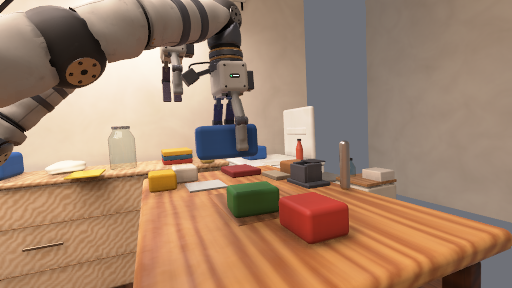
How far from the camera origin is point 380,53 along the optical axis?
11.983ft

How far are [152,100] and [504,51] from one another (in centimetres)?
330.3

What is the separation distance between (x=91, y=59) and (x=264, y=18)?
275.4 centimetres

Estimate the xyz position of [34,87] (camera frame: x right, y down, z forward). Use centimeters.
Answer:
(-22.5, -5.7, 26.1)

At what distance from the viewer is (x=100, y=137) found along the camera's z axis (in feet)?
7.180

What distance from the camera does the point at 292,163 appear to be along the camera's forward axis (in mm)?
906

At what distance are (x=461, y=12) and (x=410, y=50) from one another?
2.018 feet

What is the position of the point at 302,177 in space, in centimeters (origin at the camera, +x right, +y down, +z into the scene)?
(15.2, 10.9, 83.8)

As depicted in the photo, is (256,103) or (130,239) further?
(256,103)

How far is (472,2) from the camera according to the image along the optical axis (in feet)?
8.548

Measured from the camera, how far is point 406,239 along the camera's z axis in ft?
1.422

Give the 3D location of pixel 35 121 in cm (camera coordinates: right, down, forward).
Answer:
(-49.5, -5.1, 57.6)

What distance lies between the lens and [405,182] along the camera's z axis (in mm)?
3433

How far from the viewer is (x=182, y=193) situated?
82.8cm

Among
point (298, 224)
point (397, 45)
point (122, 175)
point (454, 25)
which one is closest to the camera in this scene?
point (298, 224)

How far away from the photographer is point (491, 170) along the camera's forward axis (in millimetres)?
2557

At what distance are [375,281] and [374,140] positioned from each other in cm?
388.9

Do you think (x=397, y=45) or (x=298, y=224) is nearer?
(x=298, y=224)

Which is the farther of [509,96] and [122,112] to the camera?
[509,96]

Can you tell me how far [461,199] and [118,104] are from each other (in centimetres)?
363.5

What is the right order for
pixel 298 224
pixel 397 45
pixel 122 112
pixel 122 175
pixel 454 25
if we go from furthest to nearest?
pixel 397 45 > pixel 454 25 > pixel 122 112 > pixel 122 175 > pixel 298 224

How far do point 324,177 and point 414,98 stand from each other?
1813 mm

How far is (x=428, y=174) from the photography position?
3141mm
